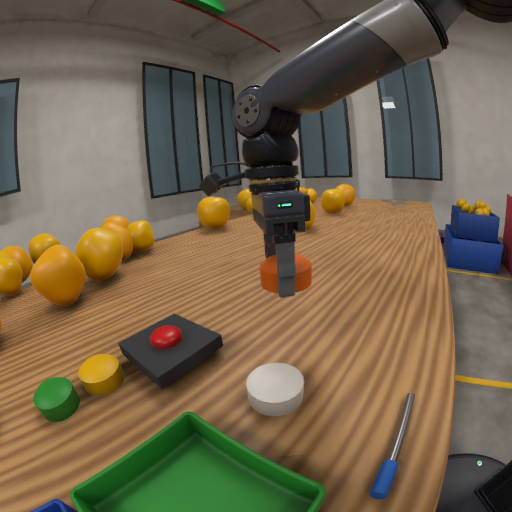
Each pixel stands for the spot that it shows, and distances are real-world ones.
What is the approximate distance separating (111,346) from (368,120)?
17.151ft

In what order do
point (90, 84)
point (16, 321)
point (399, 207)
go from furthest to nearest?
point (90, 84), point (399, 207), point (16, 321)

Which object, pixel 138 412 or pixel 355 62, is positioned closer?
pixel 355 62

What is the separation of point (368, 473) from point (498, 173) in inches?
206.27

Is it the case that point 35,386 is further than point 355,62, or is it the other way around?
point 35,386

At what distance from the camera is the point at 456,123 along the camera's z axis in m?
3.109

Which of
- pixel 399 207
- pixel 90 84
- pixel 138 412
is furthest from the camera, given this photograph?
pixel 90 84

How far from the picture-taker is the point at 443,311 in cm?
42.8

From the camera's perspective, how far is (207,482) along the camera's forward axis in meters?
0.181

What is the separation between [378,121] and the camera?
157.59 inches

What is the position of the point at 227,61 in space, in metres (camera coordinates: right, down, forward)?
(-0.762, -5.201, 5.429)

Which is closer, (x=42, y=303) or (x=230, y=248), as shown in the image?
(x=42, y=303)

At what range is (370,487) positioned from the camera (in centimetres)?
15.8

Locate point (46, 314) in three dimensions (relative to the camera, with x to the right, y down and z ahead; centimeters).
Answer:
(-59.4, 16.6, 54.1)

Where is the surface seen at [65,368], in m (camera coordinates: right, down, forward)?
(-0.350, 0.207, 0.346)

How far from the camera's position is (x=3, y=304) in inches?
23.41

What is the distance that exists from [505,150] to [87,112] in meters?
7.269

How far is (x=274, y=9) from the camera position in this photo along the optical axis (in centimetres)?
332.8

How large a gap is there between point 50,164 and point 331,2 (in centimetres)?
573.1

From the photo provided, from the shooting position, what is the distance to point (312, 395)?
29.9cm

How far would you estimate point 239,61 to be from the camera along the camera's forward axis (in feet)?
17.188

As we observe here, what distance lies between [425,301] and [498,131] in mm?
4975

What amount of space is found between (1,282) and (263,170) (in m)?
1.003
